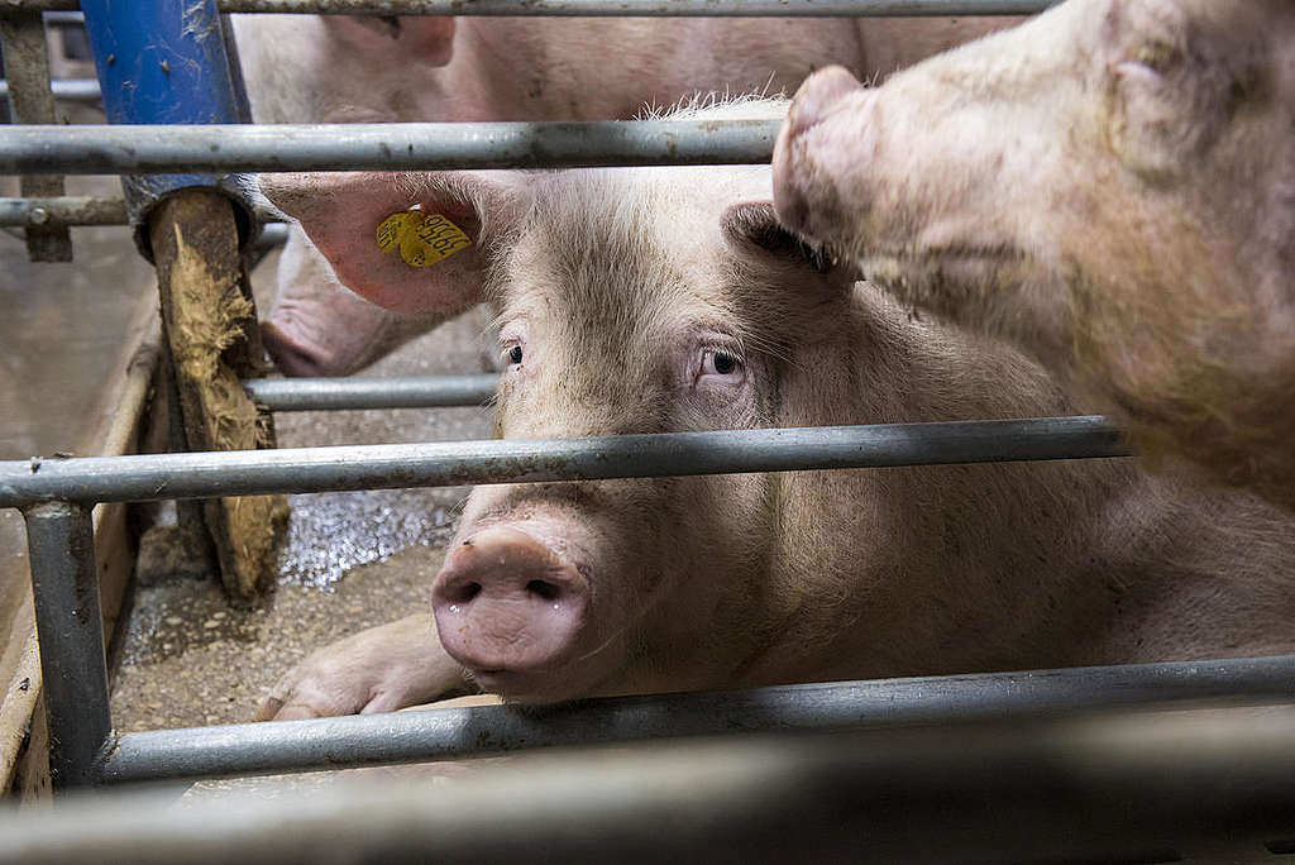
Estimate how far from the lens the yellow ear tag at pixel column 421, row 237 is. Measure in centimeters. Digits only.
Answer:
119.8
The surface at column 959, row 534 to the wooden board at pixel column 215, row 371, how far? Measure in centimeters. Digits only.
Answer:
61.5
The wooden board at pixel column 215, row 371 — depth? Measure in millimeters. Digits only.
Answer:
1439
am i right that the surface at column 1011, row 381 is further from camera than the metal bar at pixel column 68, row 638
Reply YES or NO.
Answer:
YES
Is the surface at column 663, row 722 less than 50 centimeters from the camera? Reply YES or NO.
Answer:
NO
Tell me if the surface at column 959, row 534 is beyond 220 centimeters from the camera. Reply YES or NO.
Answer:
NO
